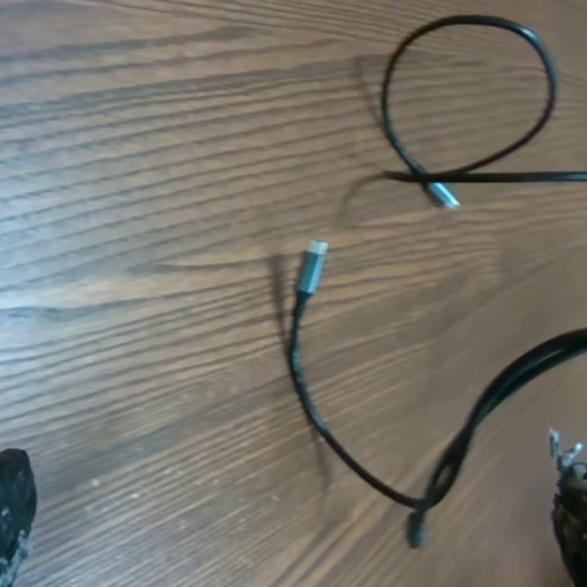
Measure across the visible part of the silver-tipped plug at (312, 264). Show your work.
Physical span ~ 3.2 cm
Endpoints: (305, 293), (318, 241)
Span in the image = sqrt((318 - 305)**2 + (293 - 241)**2) = 54 px
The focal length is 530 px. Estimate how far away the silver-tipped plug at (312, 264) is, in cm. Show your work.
Distance = focal length * physical span / span in the image = 530 * 3.2 / 54 = 31.4 cm
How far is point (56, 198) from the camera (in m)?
0.220
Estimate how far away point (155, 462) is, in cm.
23.9
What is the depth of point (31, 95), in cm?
21.8
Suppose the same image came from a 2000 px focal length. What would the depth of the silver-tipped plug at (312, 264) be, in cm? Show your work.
Distance = focal length * physical span / span in the image = 2000 * 3.2 / 54 = 118.5 cm
